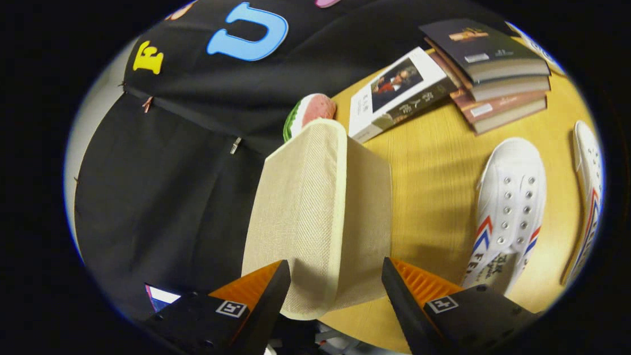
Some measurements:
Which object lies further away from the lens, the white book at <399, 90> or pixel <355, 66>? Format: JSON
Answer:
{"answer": "pixel <355, 66>"}
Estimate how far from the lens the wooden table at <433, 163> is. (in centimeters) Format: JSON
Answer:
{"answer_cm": 26.8}
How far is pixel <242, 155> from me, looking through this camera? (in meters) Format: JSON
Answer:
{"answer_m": 1.159}
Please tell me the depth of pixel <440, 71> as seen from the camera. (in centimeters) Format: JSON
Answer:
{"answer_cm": 20.8}
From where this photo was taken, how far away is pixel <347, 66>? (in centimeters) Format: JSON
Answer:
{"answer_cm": 62.0}
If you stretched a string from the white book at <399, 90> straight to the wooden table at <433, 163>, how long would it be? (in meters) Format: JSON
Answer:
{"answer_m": 0.179}
